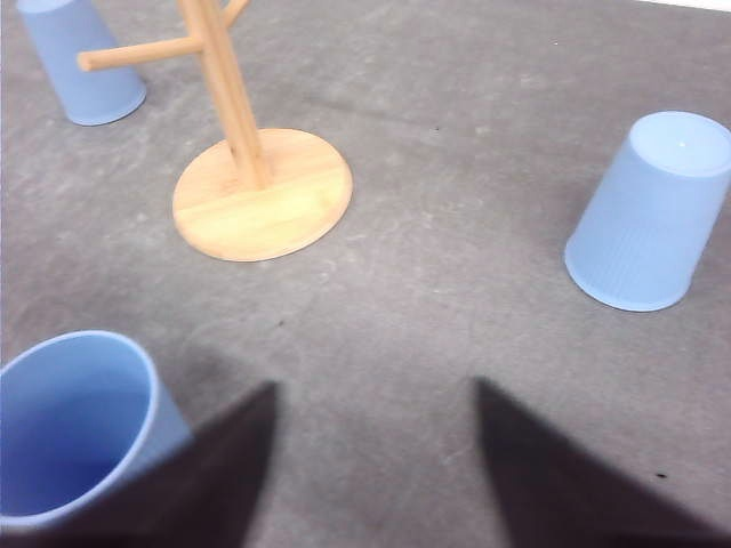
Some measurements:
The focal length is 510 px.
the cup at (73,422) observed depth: 26.7cm
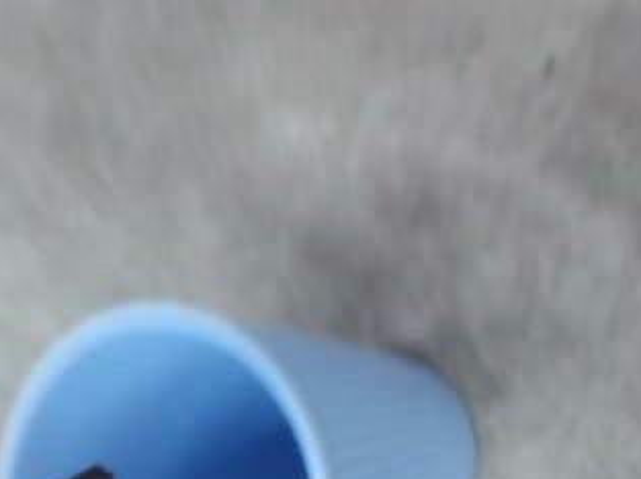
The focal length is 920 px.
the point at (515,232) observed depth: 26.4cm
